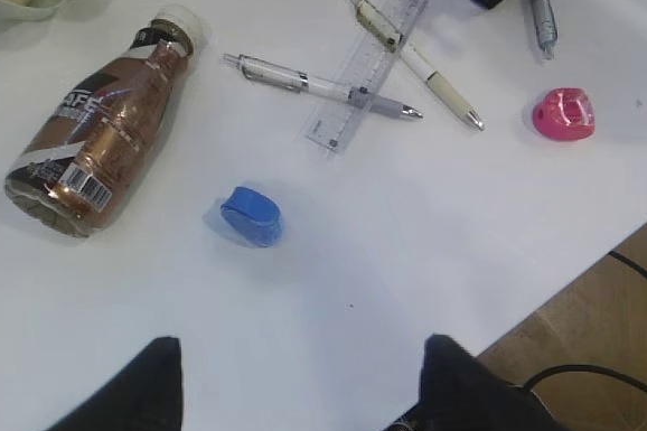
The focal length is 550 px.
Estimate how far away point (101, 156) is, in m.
0.31
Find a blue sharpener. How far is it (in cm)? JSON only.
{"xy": [250, 212], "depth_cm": 32.7}
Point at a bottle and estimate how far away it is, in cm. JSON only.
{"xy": [71, 178], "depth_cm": 29.9}
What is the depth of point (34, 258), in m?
0.34
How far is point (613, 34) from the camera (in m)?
0.45
